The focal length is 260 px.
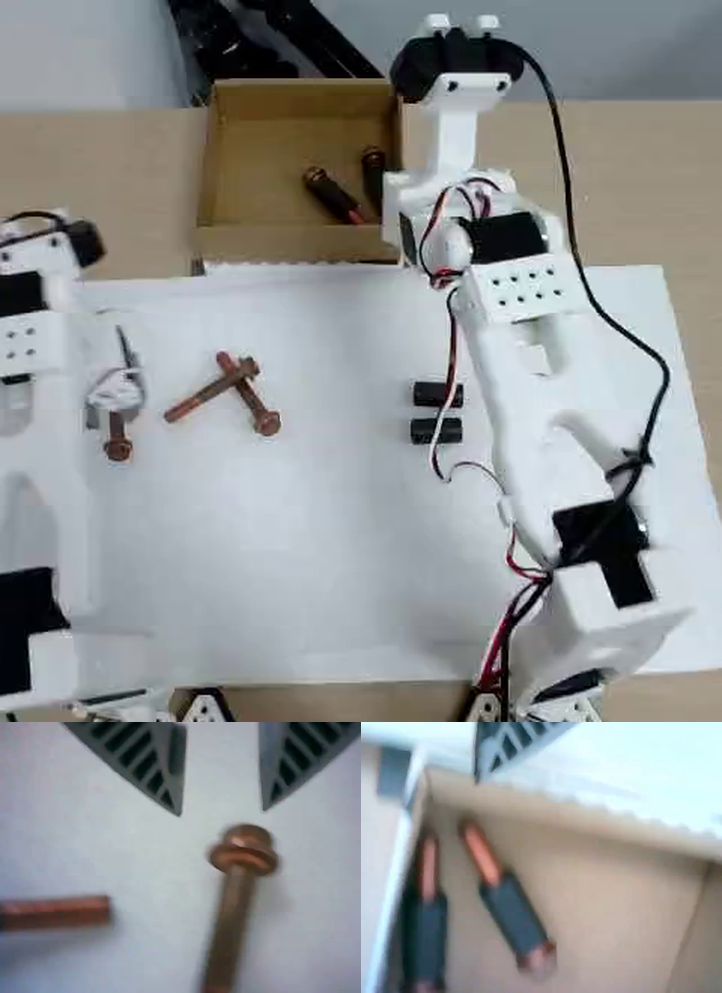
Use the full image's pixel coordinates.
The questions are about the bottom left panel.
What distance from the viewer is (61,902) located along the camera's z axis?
7.44 inches

